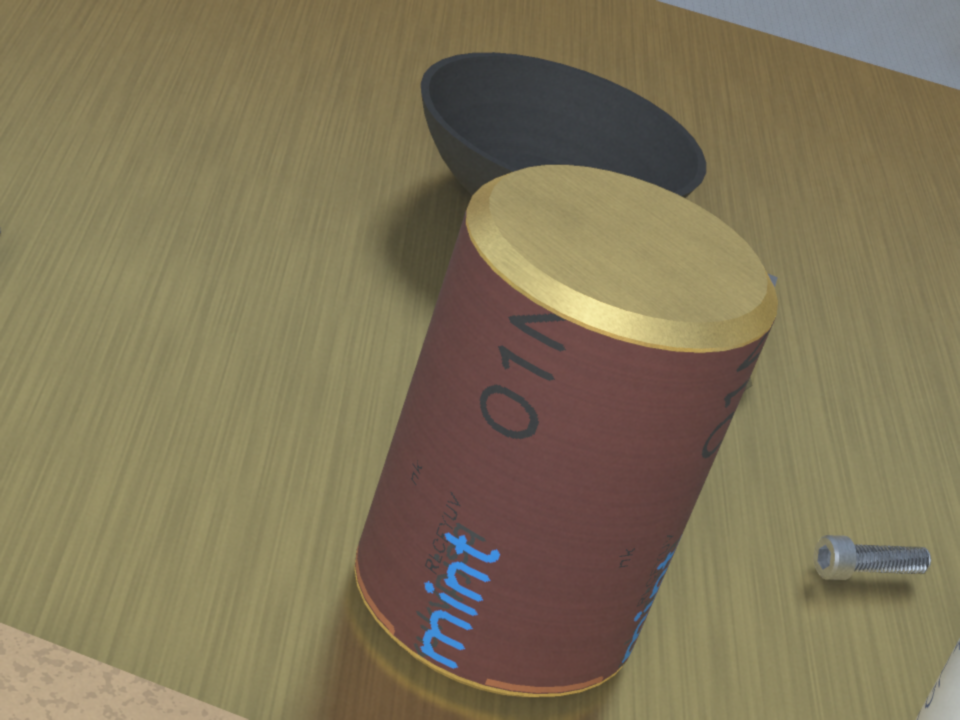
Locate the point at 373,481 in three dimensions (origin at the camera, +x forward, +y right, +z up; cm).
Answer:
(53.2, -2.9, -3.3)

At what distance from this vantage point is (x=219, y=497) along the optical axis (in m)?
0.507

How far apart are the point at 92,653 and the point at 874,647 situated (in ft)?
0.701

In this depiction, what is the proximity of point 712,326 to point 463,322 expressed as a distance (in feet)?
0.181

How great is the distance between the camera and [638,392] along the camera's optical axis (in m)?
0.424

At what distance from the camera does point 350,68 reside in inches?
29.50

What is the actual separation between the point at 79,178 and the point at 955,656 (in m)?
0.310

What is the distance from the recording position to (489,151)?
71.3cm

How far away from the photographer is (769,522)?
57.0cm

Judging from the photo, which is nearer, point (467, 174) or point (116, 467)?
point (116, 467)

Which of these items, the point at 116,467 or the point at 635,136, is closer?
the point at 116,467

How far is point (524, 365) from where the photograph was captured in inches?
16.78

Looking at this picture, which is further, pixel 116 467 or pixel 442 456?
pixel 116 467

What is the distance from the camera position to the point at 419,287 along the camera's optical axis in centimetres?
62.6

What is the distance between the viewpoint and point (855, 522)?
0.584 meters

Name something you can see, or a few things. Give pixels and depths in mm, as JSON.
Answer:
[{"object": "can", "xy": [559, 427], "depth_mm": 429}]

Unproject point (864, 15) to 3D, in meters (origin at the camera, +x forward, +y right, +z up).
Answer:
(3.874, 0.755, 0.676)

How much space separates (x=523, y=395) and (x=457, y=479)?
30 mm
